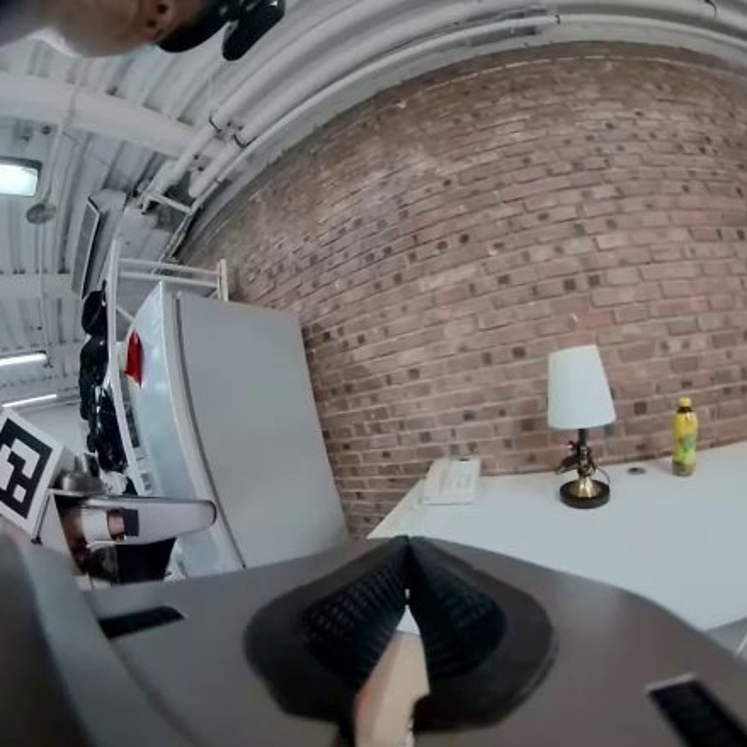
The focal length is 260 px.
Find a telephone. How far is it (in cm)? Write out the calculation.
Pixel: (453, 478)
Edge pixels: (426, 481), (477, 481)
Apparent span = 477 − 426 = 51 px
True span ≈ 15.8 cm
Depth = focal length × true span ÷ apparent span = 260 × 15.8 ÷ 51 = 80.5 cm
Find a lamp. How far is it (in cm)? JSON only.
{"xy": [582, 404], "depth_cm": 49.5}
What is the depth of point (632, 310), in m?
0.624
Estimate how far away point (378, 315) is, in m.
0.922
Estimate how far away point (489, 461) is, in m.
0.866
